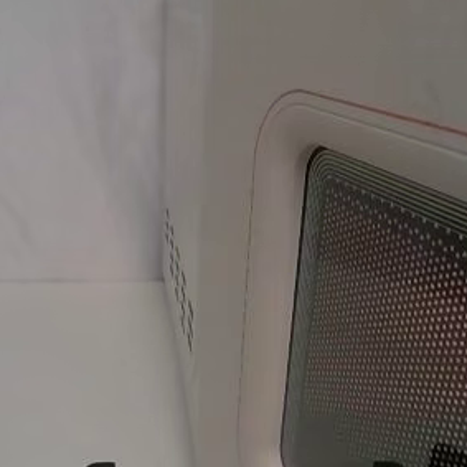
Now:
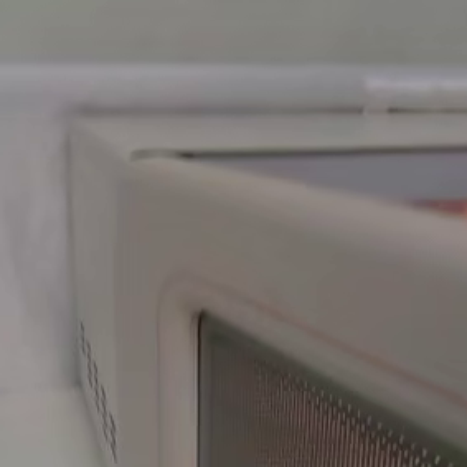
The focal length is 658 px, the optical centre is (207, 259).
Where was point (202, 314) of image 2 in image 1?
[314, 150]
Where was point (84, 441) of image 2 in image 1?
[161, 337]
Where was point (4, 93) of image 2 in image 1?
out of view
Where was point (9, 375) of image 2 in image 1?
[87, 262]
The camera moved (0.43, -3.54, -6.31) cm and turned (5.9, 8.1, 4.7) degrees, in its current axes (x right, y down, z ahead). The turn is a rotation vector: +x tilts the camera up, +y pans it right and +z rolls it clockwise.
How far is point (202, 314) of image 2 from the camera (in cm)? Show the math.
Match in image 1: (314, 150)
Lens distortion: small
Corrected for the turn = (314, 150) rotated by (-5.9, -8.1, -4.7) degrees = (213, 215)
Parallax in y = 215 - 314 = -99 px
Pixels from centre = 215 - 259 = -44 px
Depth = (focal length × move down - pixels from centre × move ahead) / parallax = (658 × (-3.54) - (-44) × (-6.31)) / (-99) = (-2329.32 - 277.64) / (-99) = -2606.96 / (-99) = 26.3 cm
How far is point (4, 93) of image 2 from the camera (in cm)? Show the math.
Match in image 1: out of view, so can't triangulate
Depth ≈ 52.5 cm
